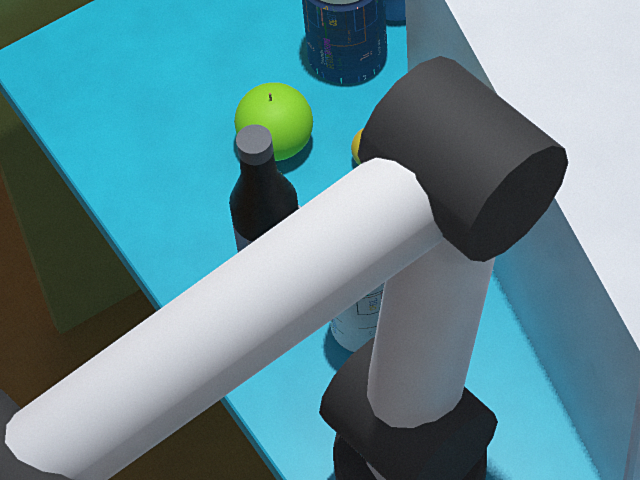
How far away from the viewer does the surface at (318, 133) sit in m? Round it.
1.9 m
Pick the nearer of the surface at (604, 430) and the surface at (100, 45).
The surface at (604, 430)
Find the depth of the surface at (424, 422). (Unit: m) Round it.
1.6 m
